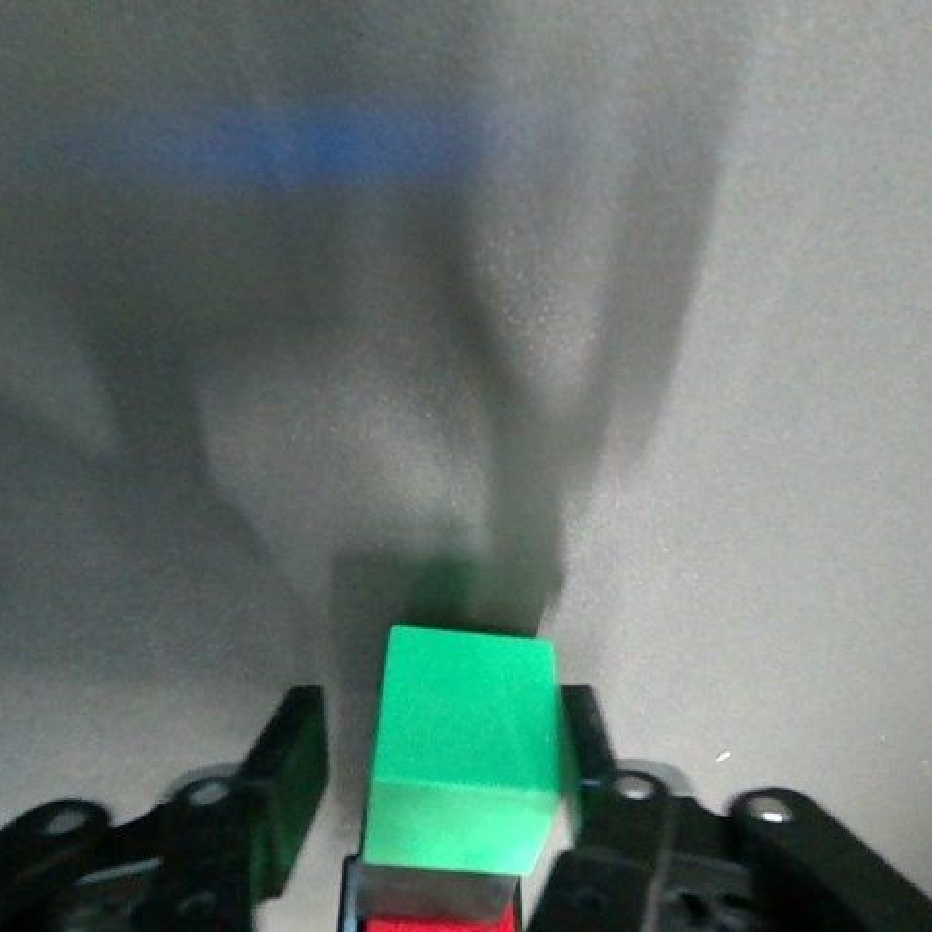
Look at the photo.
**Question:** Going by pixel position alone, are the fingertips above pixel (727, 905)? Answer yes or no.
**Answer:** yes

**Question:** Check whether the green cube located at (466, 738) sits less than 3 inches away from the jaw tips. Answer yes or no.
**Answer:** yes

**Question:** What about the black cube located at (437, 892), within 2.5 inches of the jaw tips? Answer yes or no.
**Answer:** yes

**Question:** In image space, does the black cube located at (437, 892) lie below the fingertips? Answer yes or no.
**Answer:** yes

